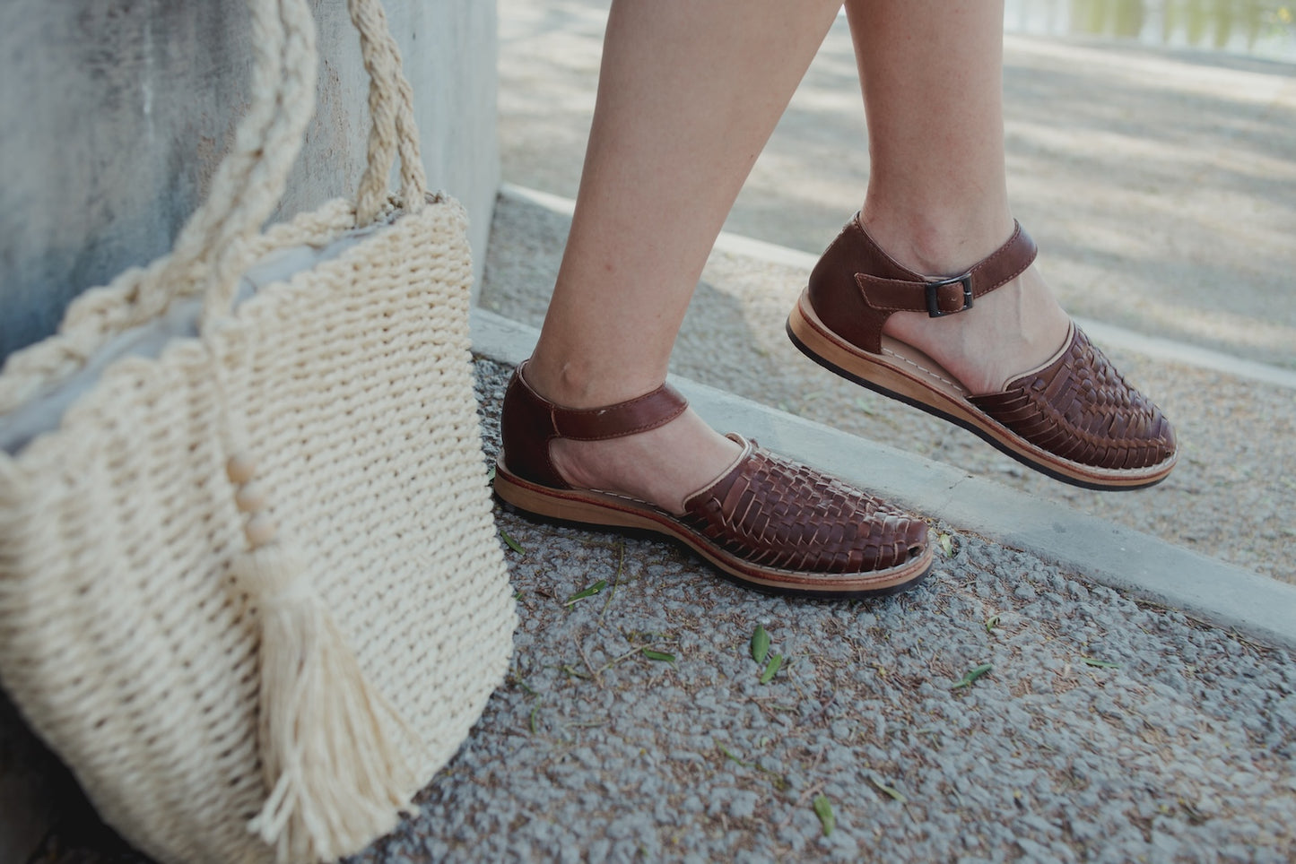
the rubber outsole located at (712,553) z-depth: 29.9 inches
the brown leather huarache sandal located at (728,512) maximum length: 9.3 inches
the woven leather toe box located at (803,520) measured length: 4.9 inches
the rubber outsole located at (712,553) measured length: 9.4 inches
